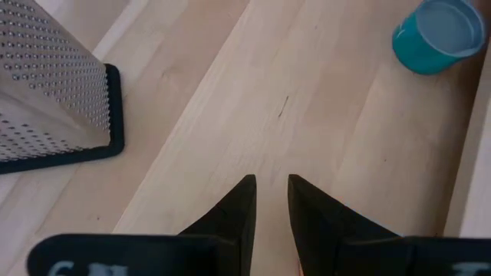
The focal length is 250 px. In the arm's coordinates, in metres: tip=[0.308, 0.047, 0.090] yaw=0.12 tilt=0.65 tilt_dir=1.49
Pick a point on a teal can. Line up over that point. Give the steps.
Teal can: at (439, 37)
Spot straight below the gripper: (243, 197)
Error right in the picture ~ 0.169 m
Error up in the picture ~ 0.137 m
Picture right, in the arm's axes = (cos(yaw), sin(yaw)) = (cos(0.12), sin(0.12)) = (0.993, 0.120)
Picture up, in the arm's axes = (-sin(yaw), cos(yaw)) = (-0.120, 0.993)
Move = error right * picture right + error up * picture up = 0.169 * (0.993, 0.120) + 0.137 * (-0.120, 0.993) = (0.151, 0.156) m
New position = tip + move = (0.308, 0.047) + (0.151, 0.156) = (0.459, 0.203) m
Length of the move = sqrt(0.151**2 + 0.156**2) = 0.217 m
Lined up before the move (within 0.02 m)? 0.217 >= 0.02, so no
